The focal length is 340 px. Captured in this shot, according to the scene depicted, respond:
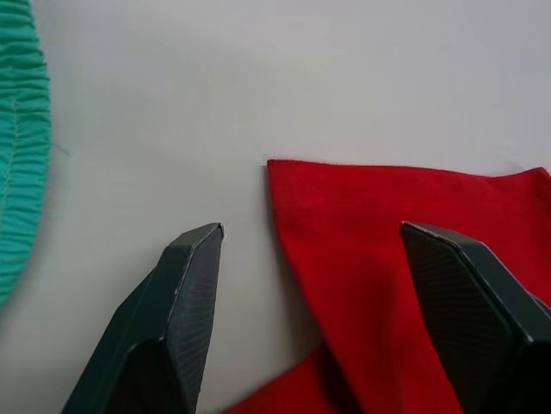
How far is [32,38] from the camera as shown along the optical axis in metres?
0.089

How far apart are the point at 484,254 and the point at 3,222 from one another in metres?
0.110

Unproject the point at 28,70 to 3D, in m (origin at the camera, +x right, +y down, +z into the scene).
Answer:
(-0.066, -0.036, 0.089)

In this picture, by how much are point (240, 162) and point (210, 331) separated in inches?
2.25

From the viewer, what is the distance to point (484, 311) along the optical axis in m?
0.062

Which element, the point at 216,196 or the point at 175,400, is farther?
the point at 216,196

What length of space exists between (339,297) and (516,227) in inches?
3.42

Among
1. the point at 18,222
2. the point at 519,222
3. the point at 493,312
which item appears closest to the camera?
the point at 493,312

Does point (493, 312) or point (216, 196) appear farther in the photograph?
point (216, 196)

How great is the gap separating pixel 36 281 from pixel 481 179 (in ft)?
0.515

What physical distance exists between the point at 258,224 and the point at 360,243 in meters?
0.033

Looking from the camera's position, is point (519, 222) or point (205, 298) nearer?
point (205, 298)

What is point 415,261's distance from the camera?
0.088 m

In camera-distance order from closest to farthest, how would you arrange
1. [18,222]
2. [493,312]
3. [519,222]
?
[493,312] < [18,222] < [519,222]

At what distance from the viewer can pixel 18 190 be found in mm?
84

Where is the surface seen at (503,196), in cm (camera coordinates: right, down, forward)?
(9.3, -0.4, 13.7)

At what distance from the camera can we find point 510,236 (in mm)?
131

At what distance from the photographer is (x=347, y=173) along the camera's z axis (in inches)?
4.69

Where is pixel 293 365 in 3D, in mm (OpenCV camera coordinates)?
(5, 45, 96)

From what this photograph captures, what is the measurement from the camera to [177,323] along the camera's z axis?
6.1 cm

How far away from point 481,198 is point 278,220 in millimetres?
85

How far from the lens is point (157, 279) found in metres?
0.066

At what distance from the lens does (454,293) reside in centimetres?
7.1
